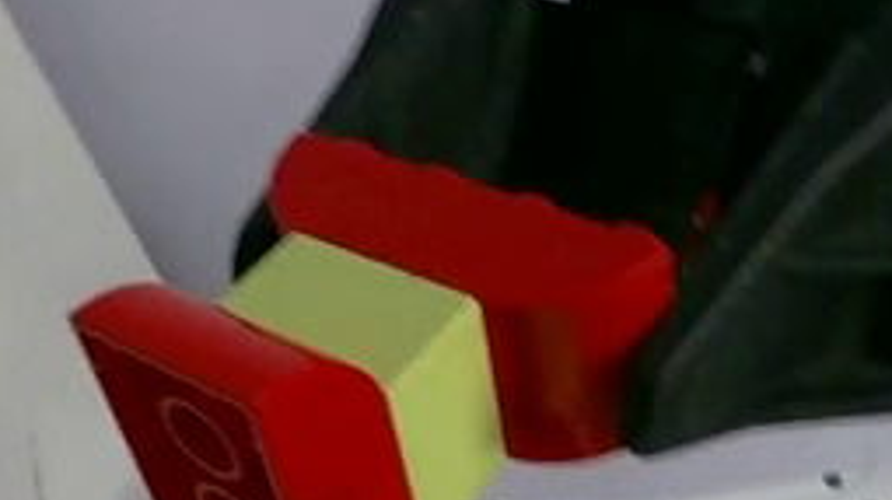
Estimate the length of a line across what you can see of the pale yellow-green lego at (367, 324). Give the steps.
True size ≈ 4.3 cm
Edge pixels: (293, 236), (494, 475)
Size in the image = sqrt((494 - 293)^2 + (475 - 236)^2) = 312 px
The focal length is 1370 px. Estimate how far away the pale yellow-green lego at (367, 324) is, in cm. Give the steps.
Distance = focal length * true size / size in the image = 1370 * 4.3 / 312 = 18.9 cm
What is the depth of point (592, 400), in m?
0.179
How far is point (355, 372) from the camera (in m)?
0.160
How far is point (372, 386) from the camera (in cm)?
16.2
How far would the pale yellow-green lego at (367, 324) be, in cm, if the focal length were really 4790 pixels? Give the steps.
Distance = focal length * true size / size in the image = 4790 * 4.3 / 312 = 66.0 cm
